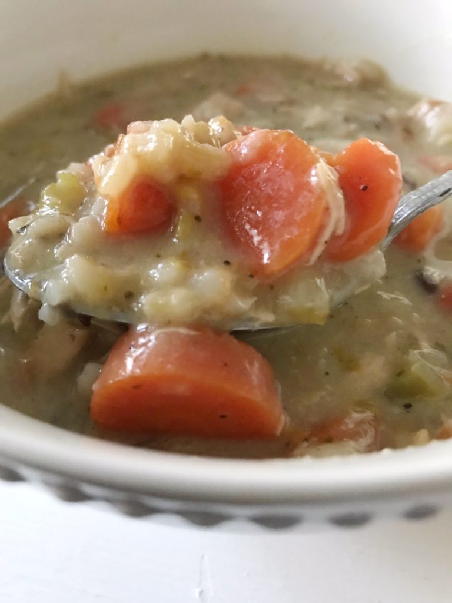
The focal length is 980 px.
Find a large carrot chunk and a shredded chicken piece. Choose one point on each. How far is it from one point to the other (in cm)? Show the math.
Large carrot chunk: at (186, 386), depth ≈ 13.2 cm
Shredded chicken piece: at (55, 349), depth ≈ 14.8 cm
Gap across the image ≈ 2.1 cm
Depth gap = 14.8 − 13.2 = 1.6 cm
Straight-line distance = √(gap across the image² + depth gap²) = √(2.1² + 1.6²) = 2.6 cm
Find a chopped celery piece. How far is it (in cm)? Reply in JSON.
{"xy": [63, 194], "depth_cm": 15.0}
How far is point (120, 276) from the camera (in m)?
0.14
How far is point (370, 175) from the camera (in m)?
0.15
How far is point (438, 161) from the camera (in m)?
0.20
